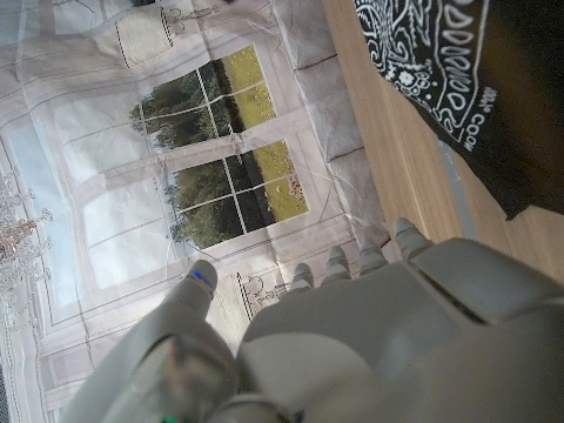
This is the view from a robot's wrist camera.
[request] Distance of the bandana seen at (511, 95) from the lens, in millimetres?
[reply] 110 millimetres from the camera.
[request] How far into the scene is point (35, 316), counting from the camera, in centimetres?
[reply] Somewhere near 55.1 centimetres.
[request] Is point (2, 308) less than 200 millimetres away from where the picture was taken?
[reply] No.
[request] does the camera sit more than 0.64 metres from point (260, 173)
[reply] No.
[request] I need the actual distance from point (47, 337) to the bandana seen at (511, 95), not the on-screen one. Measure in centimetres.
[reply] About 75.7 centimetres.
